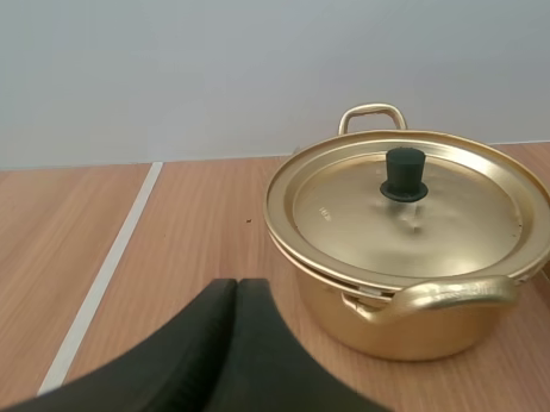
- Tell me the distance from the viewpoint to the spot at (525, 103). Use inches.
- 18 inches.
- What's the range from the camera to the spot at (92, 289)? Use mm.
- 340 millimetres.
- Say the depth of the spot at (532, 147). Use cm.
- 47 centimetres.
